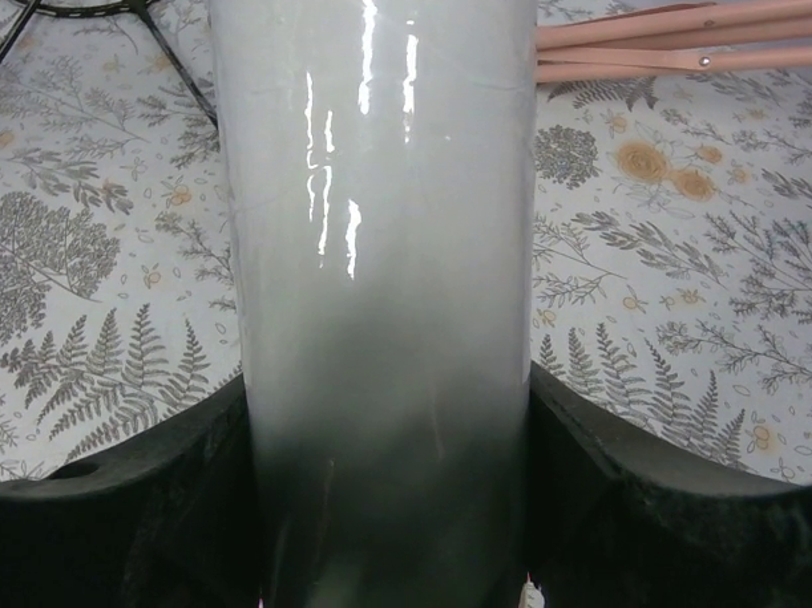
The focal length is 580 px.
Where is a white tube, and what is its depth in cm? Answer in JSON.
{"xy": [375, 60], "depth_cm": 8.3}
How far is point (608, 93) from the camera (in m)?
0.473
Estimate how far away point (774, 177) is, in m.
0.437
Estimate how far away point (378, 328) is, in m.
0.089
